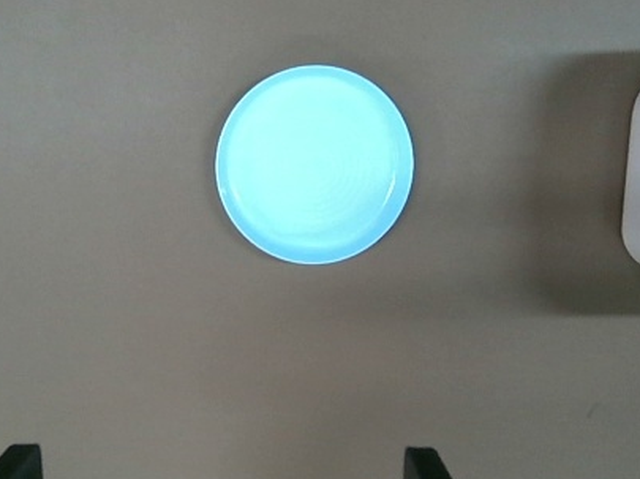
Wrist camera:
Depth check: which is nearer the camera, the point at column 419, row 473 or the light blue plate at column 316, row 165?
the point at column 419, row 473
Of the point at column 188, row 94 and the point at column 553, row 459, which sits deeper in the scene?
the point at column 553, row 459
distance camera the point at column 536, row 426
26 inches
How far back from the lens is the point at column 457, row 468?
26 inches
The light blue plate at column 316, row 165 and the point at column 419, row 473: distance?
19 inches
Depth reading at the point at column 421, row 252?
24 inches
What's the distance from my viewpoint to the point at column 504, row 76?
24 inches
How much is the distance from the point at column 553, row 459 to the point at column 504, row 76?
16 inches
